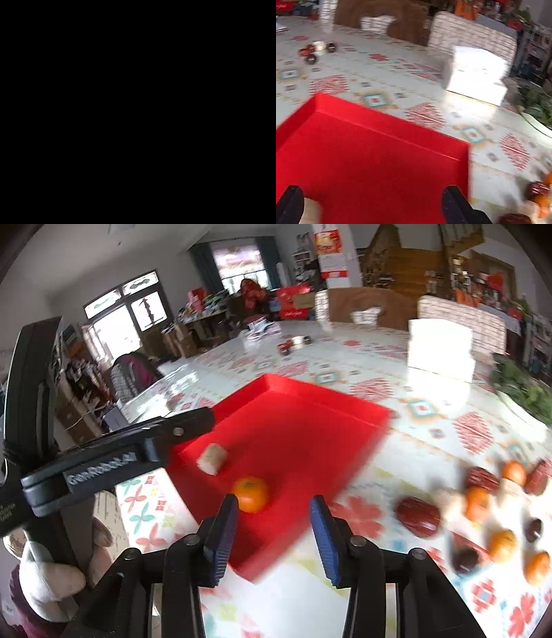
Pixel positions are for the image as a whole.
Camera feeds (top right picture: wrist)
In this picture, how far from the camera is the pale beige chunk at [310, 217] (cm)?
16.3 cm
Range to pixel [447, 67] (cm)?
53.4 cm
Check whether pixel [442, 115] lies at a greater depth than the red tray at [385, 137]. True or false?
True
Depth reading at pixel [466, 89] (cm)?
50.1 cm
